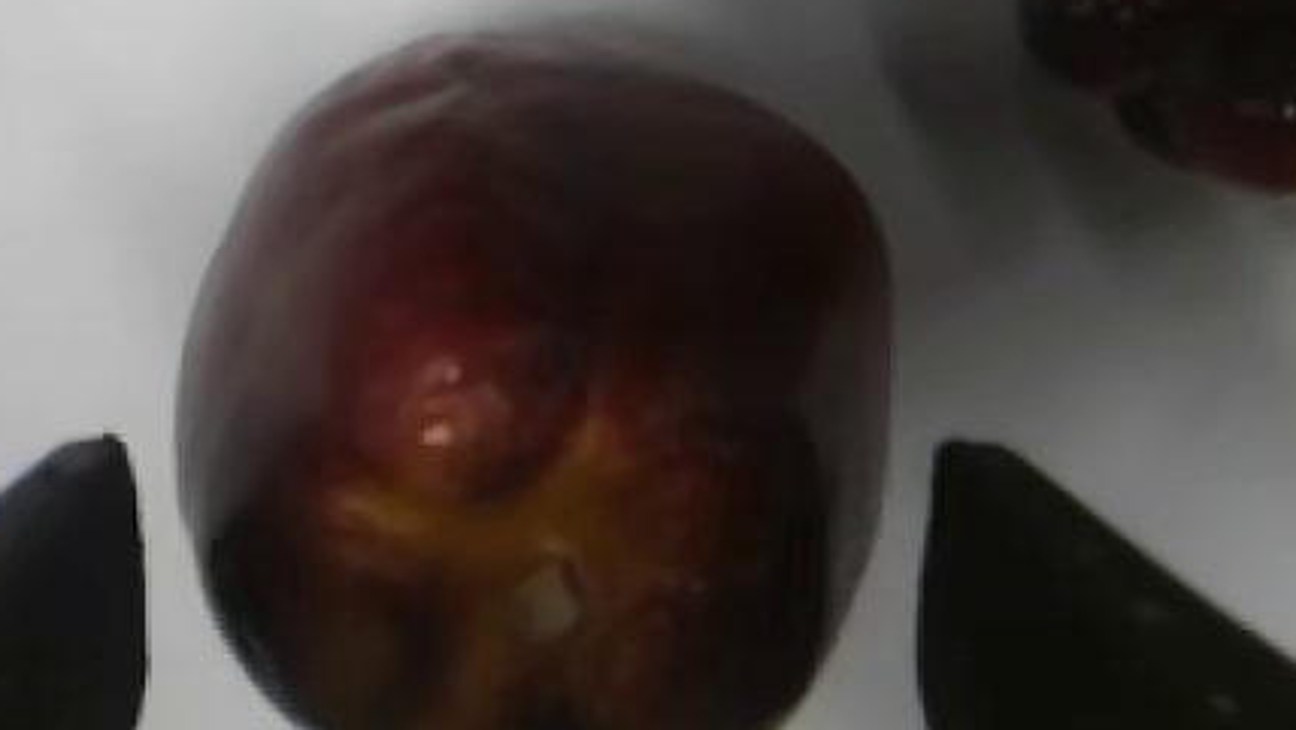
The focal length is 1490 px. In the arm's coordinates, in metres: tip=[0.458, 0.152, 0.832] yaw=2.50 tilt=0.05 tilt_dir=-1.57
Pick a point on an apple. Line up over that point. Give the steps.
Apple: at (534, 431)
Going straight down, the gripper lands at: (518, 543)
Gap right in the image ≈ 0.000 m
Gap up in the image ≈ 0.013 m
Image right, in the arm's axes = (cos(yaw), sin(yaw)) = (cos(2.50), sin(2.50)) = (-0.801, 0.598)
Image up, in the arm's axes = (-sin(yaw), cos(yaw)) = (-0.598, -0.801)
Move = gap right · image right + gap up · image up = 0.000 · (-0.801, 0.598) + 0.013 · (-0.598, -0.801) = (-0.008, -0.010) m
New position = tip + move = (0.458, 0.152) + (-0.008, -0.010) = (0.450, 0.142) m
Distance to move = √((-0.008)² + (-0.010)²) = 0.013 m
Lined up before the move (within 0.02 m)? 0.013 < 0.02, so yes
